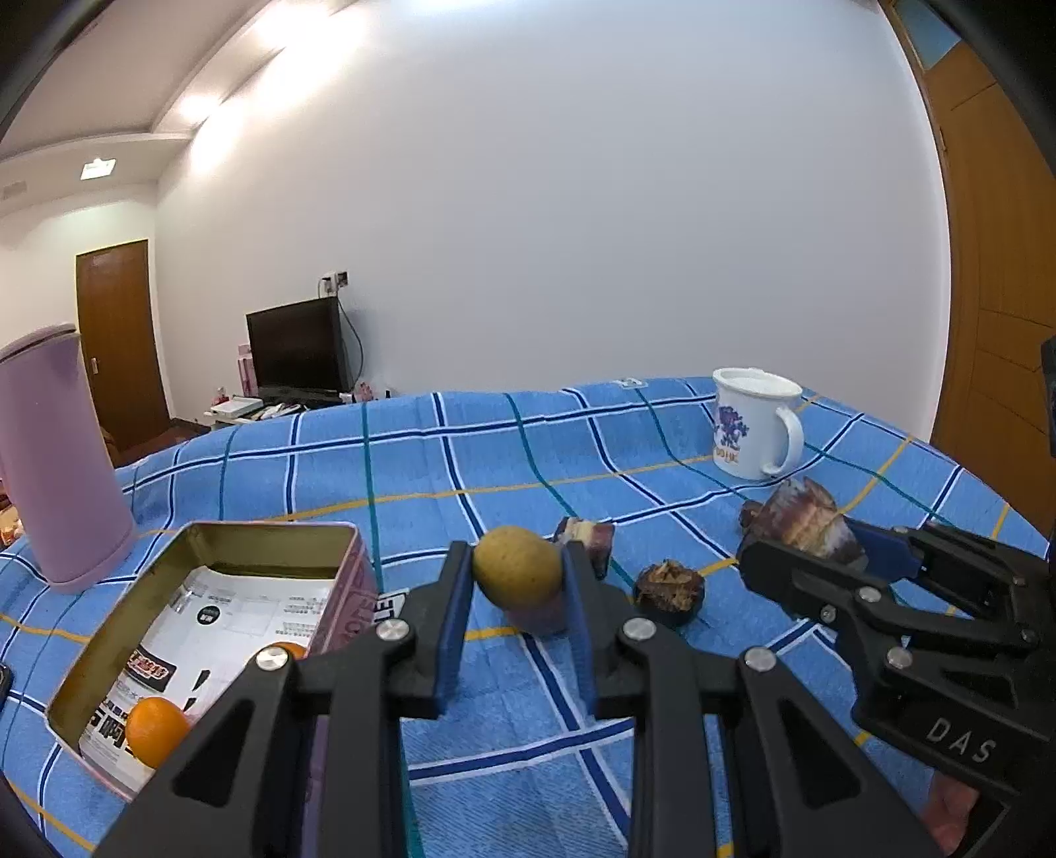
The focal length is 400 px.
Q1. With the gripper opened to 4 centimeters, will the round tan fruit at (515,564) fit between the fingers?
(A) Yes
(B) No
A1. (A)

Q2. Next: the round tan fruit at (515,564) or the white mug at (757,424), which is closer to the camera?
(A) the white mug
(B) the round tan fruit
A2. (B)

